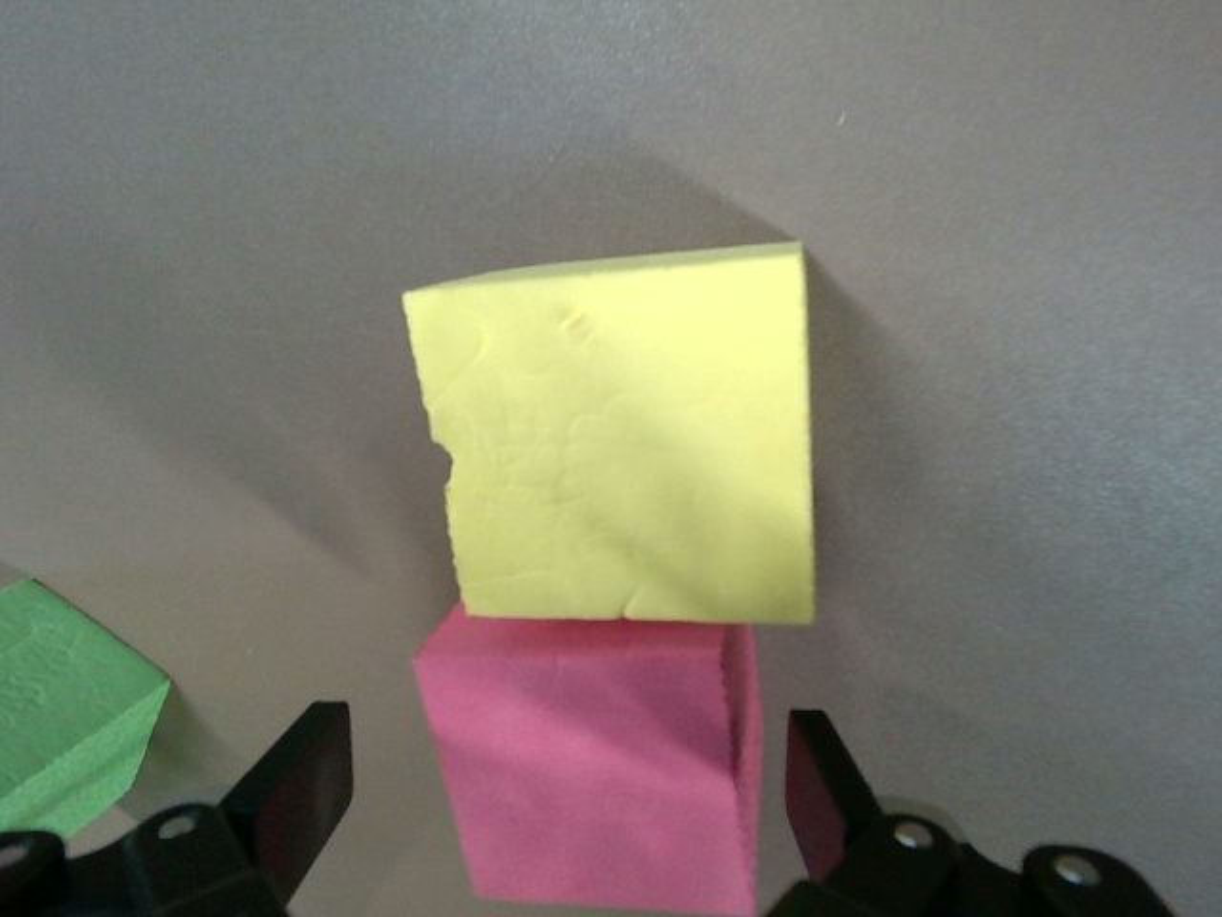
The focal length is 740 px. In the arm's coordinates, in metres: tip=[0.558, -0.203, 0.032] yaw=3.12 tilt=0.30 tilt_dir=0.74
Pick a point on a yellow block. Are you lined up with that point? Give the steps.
Yellow block: at (617, 405)
Where the gripper would land: (570, 746)
Error right in the image: about 0.017 m
Error up in the image: about 0.082 m
Image right, in the arm's axes = (cos(yaw), sin(yaw)) = (cos(3.12), sin(3.12)) = (-1.000, 0.022)
Image up, in the arm's axes = (-sin(yaw), cos(yaw)) = (-0.022, -1.000)
Move = error right * image right + error up * image up = 0.017 * (-1.000, 0.022) + 0.082 * (-0.022, -1.000) = (-0.019, -0.082) m
New position = tip + move = (0.558, -0.203) + (-0.019, -0.082) = (0.539, -0.285) m
Distance to move = sqrt((-0.019)^2 + (-0.082)^2) = 0.084 m
Lined up (within 0.02 m)? 0.084 >= 0.02, so no
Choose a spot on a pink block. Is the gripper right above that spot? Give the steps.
Pink block: at (600, 744)
Where the gripper would land: (570, 746)
Error right in the image: about 0.013 m
Error up in the image: about 0.019 m
Image right, in the arm's axes = (cos(yaw), sin(yaw)) = (cos(3.12), sin(3.12)) = (-1.000, 0.022)
Image up, in the arm's axes = (-sin(yaw), cos(yaw)) = (-0.022, -1.000)
Move = error right * image right + error up * image up = 0.013 * (-1.000, 0.022) + 0.019 * (-0.022, -1.000) = (-0.013, -0.019) m
New position = tip + move = (0.558, -0.203) + (-0.013, -0.019) = (0.545, -0.222) m
Distance to move = sqrt((-0.013)^2 + (-0.019)^2) = 0.023 m
Lined up (within 0.02 m)? 0.023 >= 0.02, so no
